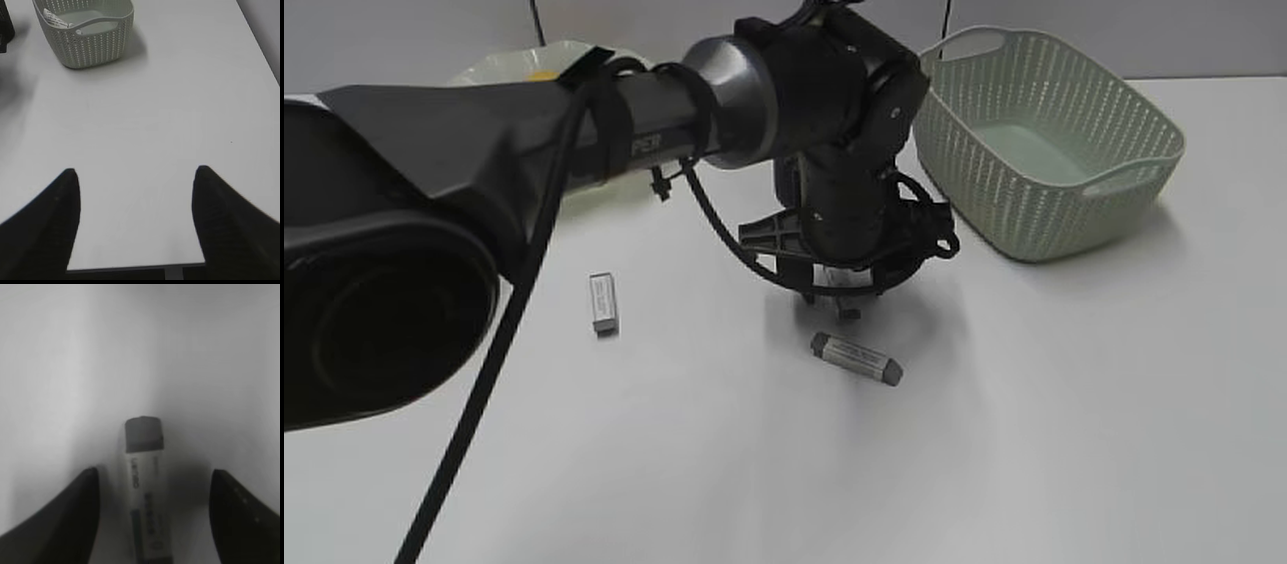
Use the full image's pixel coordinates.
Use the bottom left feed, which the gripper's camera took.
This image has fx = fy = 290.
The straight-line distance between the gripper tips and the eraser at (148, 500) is 0.2 inches.
